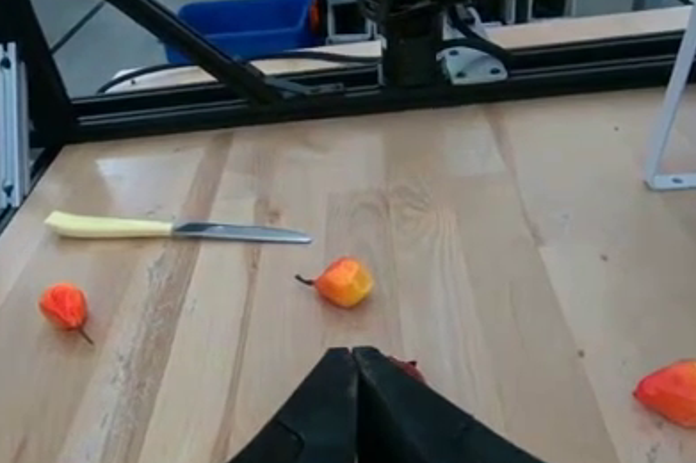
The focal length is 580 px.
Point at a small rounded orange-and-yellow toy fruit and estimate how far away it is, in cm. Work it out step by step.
Location: (344, 285)
Edge pixels: (324, 296), (351, 258)
Size in pixels = sqrt((351 - 324)^2 + (296 - 258)^2) = 47 px
Real size ≈ 2.8 cm
Depth = focal length * real size / size in pixels = 580 * 2.8 / 47 = 34.6 cm
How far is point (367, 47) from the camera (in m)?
0.647
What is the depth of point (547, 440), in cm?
27.3
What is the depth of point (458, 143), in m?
0.486
